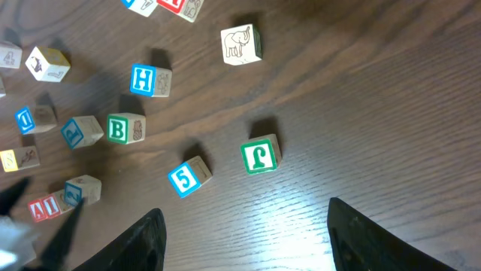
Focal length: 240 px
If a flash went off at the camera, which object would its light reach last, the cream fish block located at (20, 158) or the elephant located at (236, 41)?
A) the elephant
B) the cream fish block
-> B
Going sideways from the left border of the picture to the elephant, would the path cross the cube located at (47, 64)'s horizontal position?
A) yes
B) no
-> A
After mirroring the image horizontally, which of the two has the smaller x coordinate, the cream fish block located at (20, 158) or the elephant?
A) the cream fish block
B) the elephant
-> B
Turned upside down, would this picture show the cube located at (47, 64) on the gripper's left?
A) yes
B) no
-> B
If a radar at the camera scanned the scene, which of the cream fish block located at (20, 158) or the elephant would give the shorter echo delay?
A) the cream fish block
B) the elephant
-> B
